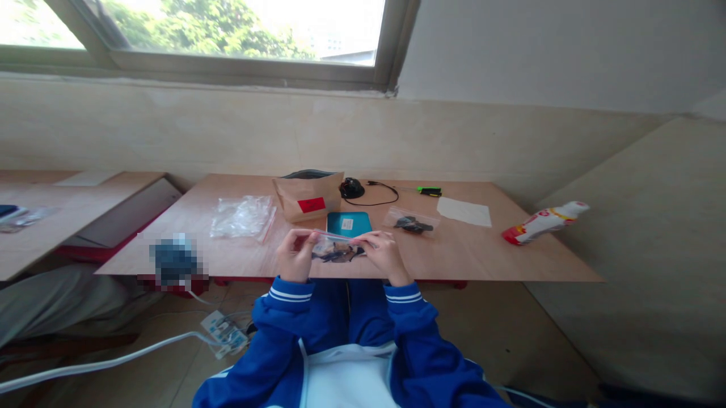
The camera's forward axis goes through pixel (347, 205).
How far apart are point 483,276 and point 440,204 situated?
0.319m

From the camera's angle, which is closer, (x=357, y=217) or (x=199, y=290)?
(x=357, y=217)

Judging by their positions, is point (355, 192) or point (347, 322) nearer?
point (347, 322)

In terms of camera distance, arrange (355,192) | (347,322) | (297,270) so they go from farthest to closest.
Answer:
(355,192)
(347,322)
(297,270)

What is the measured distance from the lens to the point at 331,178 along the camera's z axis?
1.452 ft

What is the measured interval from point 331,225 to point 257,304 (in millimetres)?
305

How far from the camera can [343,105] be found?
53.9 centimetres

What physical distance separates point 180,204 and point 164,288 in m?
0.342

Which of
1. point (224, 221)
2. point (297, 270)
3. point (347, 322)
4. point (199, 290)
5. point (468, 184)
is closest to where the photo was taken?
point (297, 270)

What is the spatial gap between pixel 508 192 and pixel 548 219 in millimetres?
473

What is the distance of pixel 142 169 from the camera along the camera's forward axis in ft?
2.435

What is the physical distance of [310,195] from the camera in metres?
0.457

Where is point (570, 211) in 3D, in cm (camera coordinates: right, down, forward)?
(50.7, 1.8, 41.1)

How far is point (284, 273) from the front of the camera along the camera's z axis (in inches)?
11.03

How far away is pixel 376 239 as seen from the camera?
0.335m

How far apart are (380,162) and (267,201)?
1.500 feet

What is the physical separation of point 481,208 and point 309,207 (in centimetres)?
61.7

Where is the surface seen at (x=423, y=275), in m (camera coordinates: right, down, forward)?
(0.190, 0.233, 0.449)

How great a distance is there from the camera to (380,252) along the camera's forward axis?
0.329 meters

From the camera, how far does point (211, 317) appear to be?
0.806m

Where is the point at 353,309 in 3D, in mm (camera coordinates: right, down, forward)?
(18, 364, 474)

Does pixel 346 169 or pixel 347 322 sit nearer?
pixel 347 322

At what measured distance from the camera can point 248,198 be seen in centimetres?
62.1
